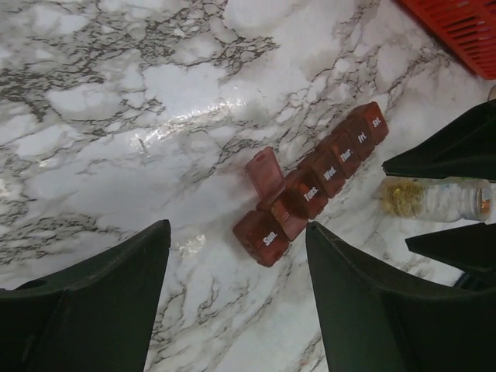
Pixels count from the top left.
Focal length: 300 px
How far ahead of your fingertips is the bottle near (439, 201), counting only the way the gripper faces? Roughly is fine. About 4 inches
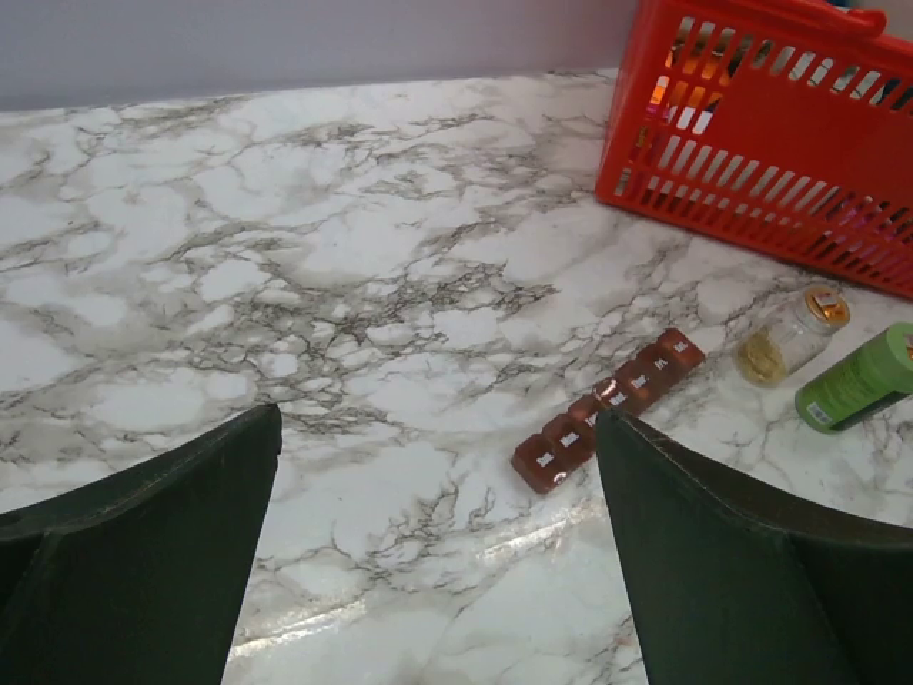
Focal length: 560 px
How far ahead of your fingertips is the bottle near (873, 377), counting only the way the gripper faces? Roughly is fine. About 7 inches
